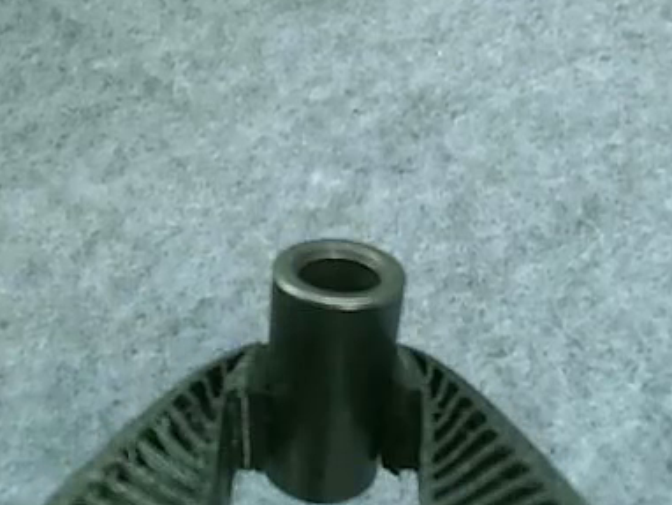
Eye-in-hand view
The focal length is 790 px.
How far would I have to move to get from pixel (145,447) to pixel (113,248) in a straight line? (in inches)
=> 4.8 in.
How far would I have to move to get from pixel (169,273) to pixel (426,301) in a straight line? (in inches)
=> 2.6 in.
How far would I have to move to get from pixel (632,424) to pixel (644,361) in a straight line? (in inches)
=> 0.5 in.
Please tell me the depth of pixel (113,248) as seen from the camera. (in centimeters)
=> 21.1 cm.
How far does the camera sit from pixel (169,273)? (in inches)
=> 8.0 in.
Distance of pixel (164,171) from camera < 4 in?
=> No.
